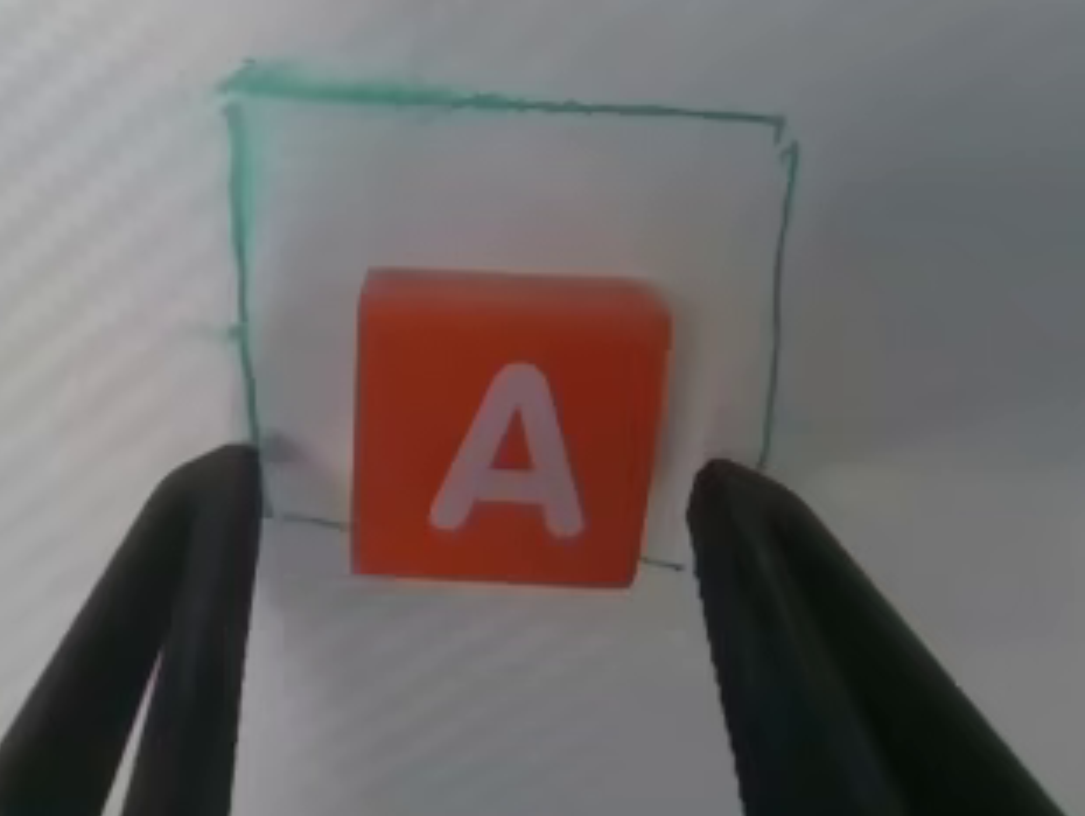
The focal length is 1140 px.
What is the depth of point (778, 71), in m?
0.111
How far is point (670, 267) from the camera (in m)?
0.119
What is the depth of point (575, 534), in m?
0.116
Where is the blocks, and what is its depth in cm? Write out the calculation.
Pixel: (509, 429)
Opposite edges: (359, 420), (657, 435)
Apparent span = √((657 - 359)² + (435 - 420)²) = 298 px
Physical span ≈ 2.9 cm
Distance from the camera = focal length · physical span / apparent span = 1140 · 2.9 / 298 = 11.1 cm
